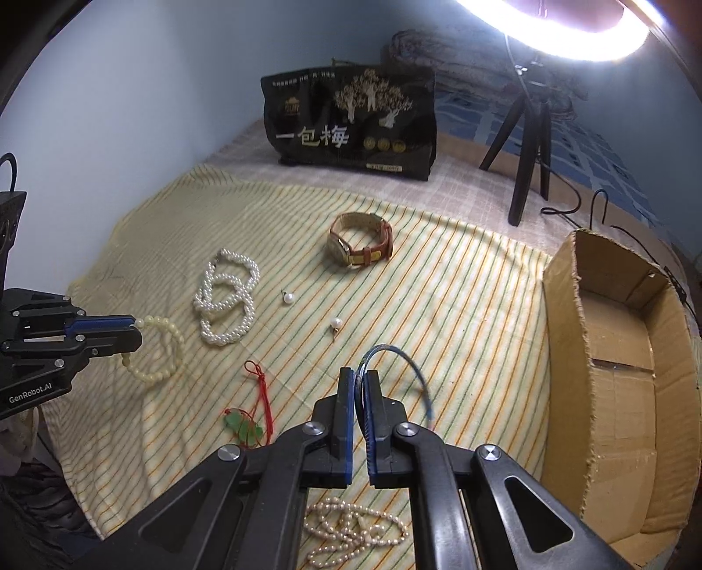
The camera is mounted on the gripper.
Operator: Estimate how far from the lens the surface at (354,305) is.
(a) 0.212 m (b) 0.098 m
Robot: a
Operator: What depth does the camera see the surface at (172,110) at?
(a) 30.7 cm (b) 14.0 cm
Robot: a
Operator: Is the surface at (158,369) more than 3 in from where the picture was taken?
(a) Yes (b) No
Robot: a
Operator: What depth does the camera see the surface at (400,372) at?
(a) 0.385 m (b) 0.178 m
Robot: b
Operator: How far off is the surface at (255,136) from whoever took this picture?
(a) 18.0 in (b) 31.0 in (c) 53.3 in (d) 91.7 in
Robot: a
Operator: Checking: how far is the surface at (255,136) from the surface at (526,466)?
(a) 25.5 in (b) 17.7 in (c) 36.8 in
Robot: a
